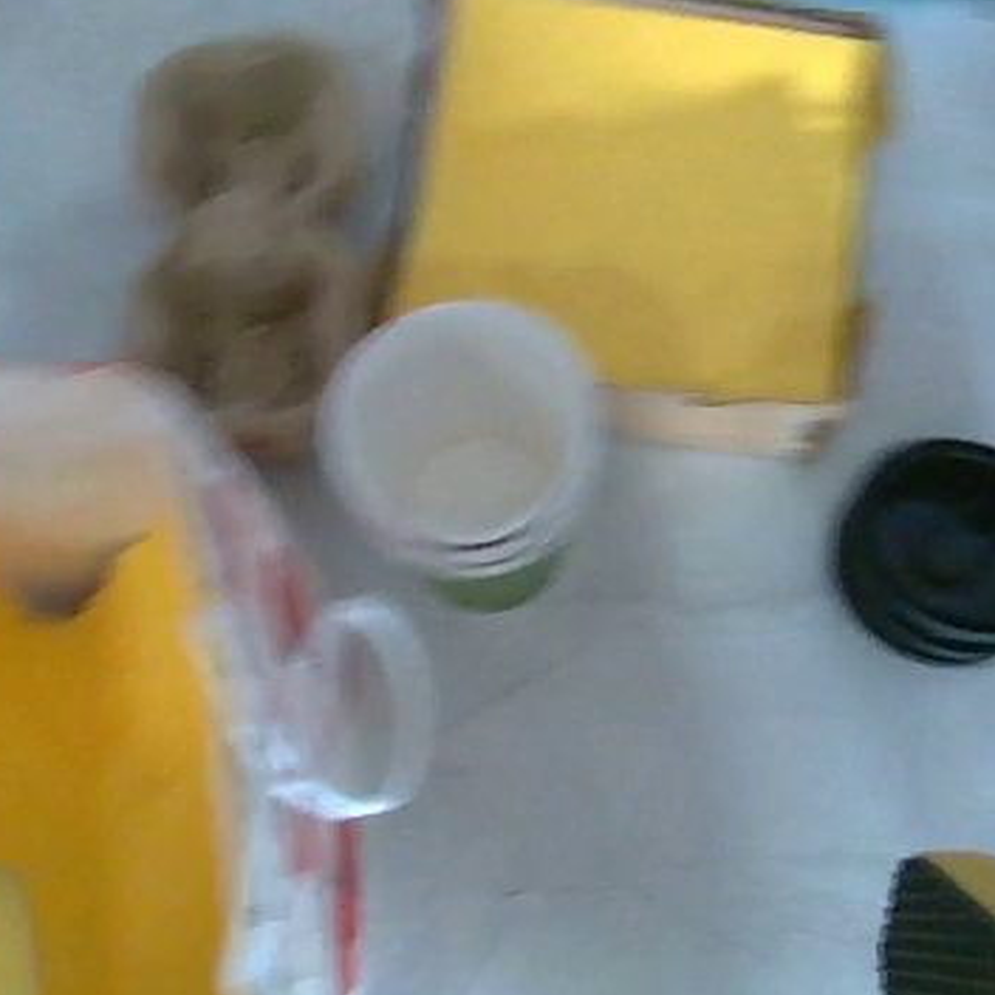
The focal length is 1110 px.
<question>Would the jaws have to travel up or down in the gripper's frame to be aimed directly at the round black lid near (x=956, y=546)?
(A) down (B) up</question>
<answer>A</answer>
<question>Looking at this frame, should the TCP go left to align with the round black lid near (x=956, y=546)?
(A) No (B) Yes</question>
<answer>A</answer>
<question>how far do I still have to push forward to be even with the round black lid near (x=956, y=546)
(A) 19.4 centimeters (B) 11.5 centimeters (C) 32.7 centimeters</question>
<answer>C</answer>
